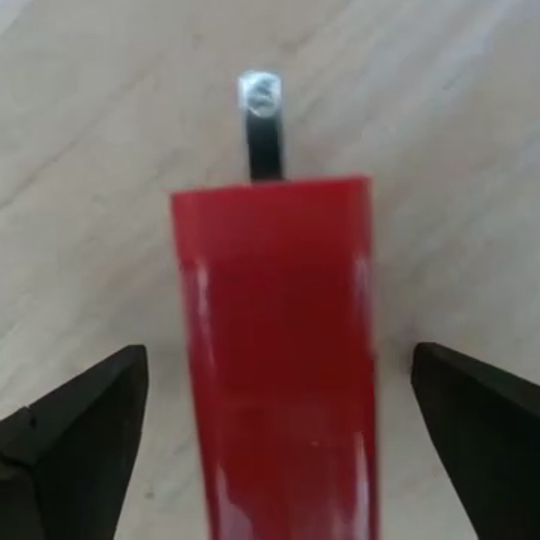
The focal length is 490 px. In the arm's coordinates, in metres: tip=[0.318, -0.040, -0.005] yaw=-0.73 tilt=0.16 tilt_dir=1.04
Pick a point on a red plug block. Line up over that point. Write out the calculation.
Red plug block: at (273, 270)
Where the gripper would land: (278, 359)
Error right in the image: about -0.001 m
Error up in the image: about 0.021 m
Image right, in the arm's axes = (cos(yaw), sin(yaw)) = (cos(-0.73), sin(-0.73)) = (0.745, -0.667)
Image up, in the arm's axes = (-sin(yaw), cos(yaw)) = (0.667, 0.745)
Move = error right * image right + error up * image up = -0.001 * (0.745, -0.667) + 0.021 * (0.667, 0.745) = (0.013, 0.016) m
Target = tip + move = (0.318, -0.040) + (0.013, 0.016) = (0.331, -0.024) m
Distance to move = sqrt(0.013^2 + 0.016^2) = 0.021 m
Lined up to begin with (within 0.02 m)? 0.021 >= 0.02, so no
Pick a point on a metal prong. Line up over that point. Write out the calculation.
Metal prong: at (260, 126)
Where the gripper would land: (278, 359)
Error right in the image: about -0.004 m
Error up in the image: about 0.051 m
Image right, in the arm's axes = (cos(yaw), sin(yaw)) = (cos(-0.73), sin(-0.73)) = (0.745, -0.667)
Image up, in the arm's axes = (-sin(yaw), cos(yaw)) = (0.667, 0.745)
Move = error right * image right + error up * image up = -0.004 * (0.745, -0.667) + 0.051 * (0.667, 0.745) = (0.031, 0.041) m
Target = tip + move = (0.318, -0.040) + (0.031, 0.041) = (0.349, 0.001) m
Distance to move = sqrt(0.031^2 + 0.041^2) = 0.051 m
Lined up to begin with (within 0.02 m)? 0.051 >= 0.02, so no
